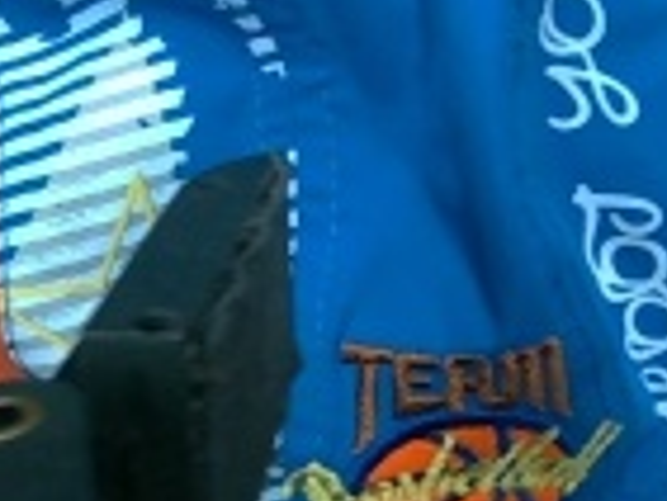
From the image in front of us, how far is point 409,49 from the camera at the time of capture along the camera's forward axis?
141mm

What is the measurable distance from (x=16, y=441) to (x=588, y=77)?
0.11 metres

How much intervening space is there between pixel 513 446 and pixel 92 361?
87mm

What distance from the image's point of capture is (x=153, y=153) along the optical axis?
14.8 centimetres

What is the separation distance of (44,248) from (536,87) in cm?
7.3

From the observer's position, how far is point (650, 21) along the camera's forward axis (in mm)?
151

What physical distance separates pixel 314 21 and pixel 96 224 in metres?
0.04

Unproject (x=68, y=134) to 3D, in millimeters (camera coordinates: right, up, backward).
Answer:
(-37, 16, -148)

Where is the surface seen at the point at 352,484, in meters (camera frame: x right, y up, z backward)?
(0.003, -0.032, -0.147)

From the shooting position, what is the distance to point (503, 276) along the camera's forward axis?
0.470 ft

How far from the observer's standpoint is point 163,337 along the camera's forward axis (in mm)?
74

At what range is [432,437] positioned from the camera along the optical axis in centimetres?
14.5

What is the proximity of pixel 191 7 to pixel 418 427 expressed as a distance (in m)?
0.07

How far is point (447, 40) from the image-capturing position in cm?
13.8

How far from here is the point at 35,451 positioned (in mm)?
68

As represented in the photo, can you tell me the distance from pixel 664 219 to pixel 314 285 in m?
0.06

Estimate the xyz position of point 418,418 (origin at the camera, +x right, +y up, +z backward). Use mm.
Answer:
(12, -23, -144)

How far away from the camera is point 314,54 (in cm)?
14.4
